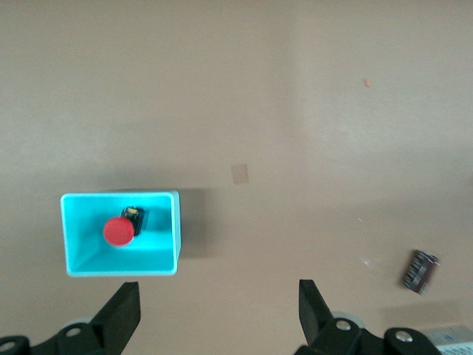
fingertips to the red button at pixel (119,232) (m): 0.238
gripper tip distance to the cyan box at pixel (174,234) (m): 0.218
